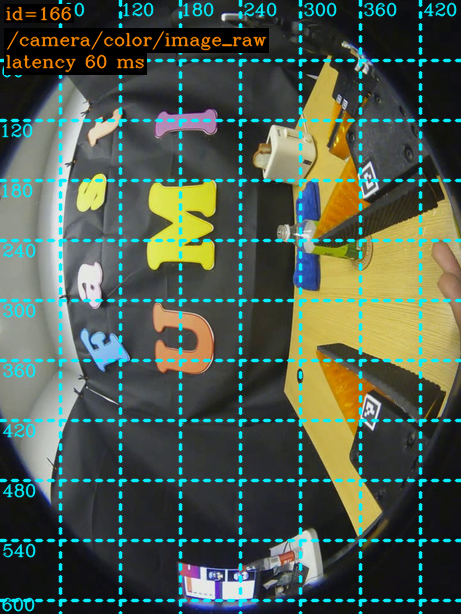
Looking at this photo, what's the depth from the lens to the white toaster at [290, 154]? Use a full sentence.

The range from the camera to the white toaster at [290, 154] is 41.9 cm.

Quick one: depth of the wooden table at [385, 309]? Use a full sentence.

In this image, the depth of the wooden table at [385, 309] is roughly 22.4 cm.

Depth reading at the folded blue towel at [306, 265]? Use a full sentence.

From the viewpoint of this photo, the folded blue towel at [306, 265] is 52.9 cm away.

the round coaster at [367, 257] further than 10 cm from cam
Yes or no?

Yes

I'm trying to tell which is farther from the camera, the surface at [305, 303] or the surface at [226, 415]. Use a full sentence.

Measured from the camera, the farther of the surface at [305, 303] and the surface at [226, 415] is the surface at [226, 415].

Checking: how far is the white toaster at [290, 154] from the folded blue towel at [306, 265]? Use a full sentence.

Measured in 3D, the distance from the white toaster at [290, 154] to the folded blue towel at [306, 265] is 32.1 cm.

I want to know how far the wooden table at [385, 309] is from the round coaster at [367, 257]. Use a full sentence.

distance from the wooden table at [385, 309] to the round coaster at [367, 257] is roughly 9.5 cm

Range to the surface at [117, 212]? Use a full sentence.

As far as I can tell, the surface at [117, 212] is 65.8 cm from the camera.

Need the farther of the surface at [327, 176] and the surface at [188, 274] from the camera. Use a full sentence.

In this photo, of the surface at [327, 176] and the surface at [188, 274], the more distant one is the surface at [188, 274].

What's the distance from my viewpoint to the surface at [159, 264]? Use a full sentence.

The distance between the lens and the surface at [159, 264] is 69.2 cm.

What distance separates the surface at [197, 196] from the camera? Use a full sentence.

From the lens, the surface at [197, 196] is about 63.8 cm away.

